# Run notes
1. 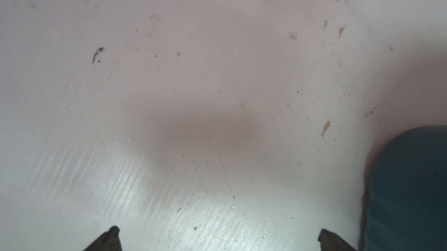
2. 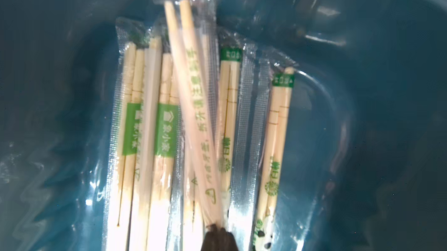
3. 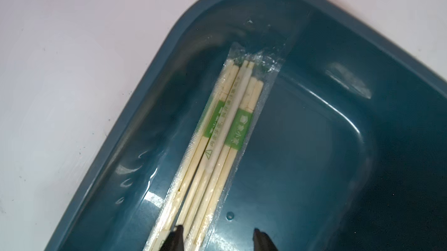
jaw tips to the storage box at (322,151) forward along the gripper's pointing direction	68mm
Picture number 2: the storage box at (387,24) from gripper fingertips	99mm
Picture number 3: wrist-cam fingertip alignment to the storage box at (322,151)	Right by 79mm and up by 2mm
